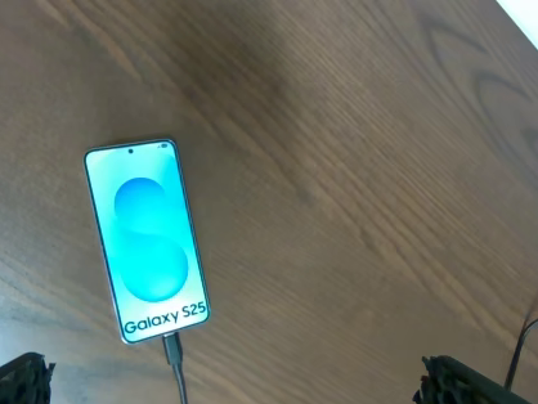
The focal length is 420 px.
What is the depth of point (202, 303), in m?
0.328
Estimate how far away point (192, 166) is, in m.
0.336
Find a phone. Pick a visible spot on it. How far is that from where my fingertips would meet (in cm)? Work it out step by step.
Where the fingertips would meet: pixel (231, 380), depth ≈ 9.5 cm
Phone: pixel (133, 171), depth ≈ 30.8 cm
Ahead = object depth - fingertip depth = 30.8 - 9.5 = 21.3 cm
Right of the fingertips ≈ -7.4 cm
Down from the fingertips ≈ -7.9 cm
Distance = sqrt(ahead^2 + right^2 + down^2) = sqrt(21.3^2 + (-7.4)^2 + (-7.9)^2) = 23.9 cm
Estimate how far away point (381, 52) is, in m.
0.418
